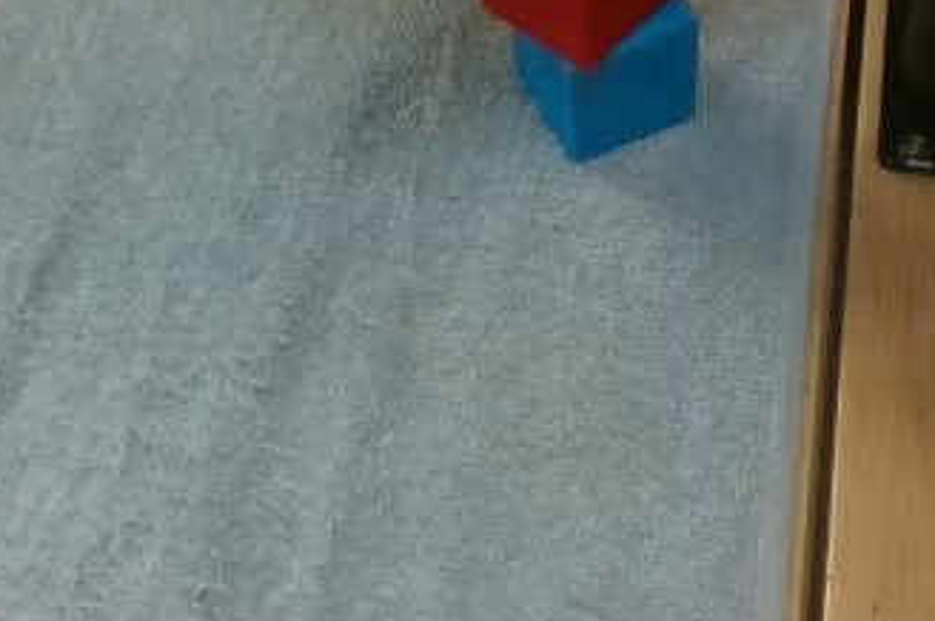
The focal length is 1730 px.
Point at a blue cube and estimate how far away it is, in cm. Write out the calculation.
Pixel: (639, 92)
Endpoints: (535, 100), (697, 64)
Span in the image = sqrt((697 - 535)^2 + (100 - 64)^2) = 166 px
True span: about 4.7 cm
Distance from the camera = focal length * true span / span in the image = 1730 * 4.7 / 166 = 49.0 cm
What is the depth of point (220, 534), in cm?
44.0
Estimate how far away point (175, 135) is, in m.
0.52
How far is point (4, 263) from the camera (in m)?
0.49
